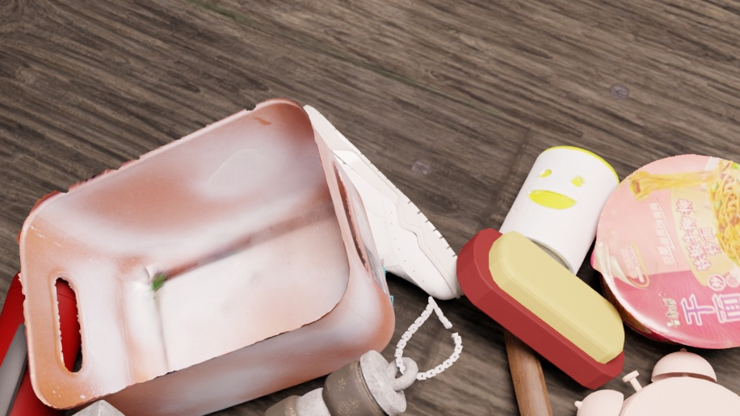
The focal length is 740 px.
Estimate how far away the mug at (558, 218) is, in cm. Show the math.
Opposite edges: (593, 152), (542, 249)
Real span ≈ 10.3 cm
Span in the image = √((593 − 542)² + (249 − 152)²) = 110 px
Distance = focal length × real span / span in the image = 740 × 10.3 / 110 = 69.3 cm
